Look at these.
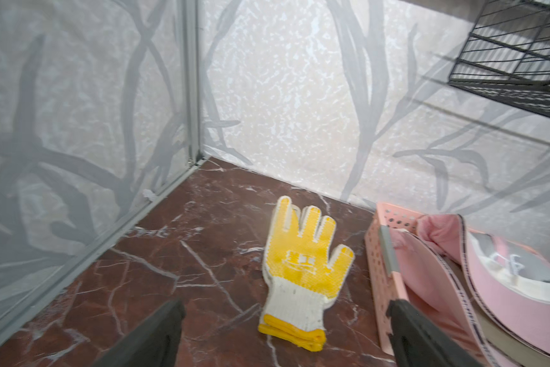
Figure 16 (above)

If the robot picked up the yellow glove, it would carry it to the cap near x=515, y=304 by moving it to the right in the frame.
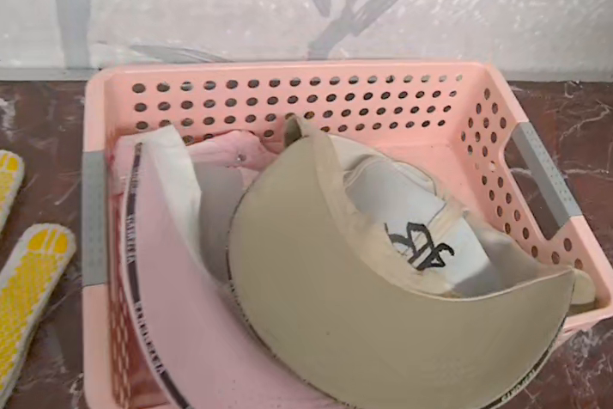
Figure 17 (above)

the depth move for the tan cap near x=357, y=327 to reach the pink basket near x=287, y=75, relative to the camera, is farther
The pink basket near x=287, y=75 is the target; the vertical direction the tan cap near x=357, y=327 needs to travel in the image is up.
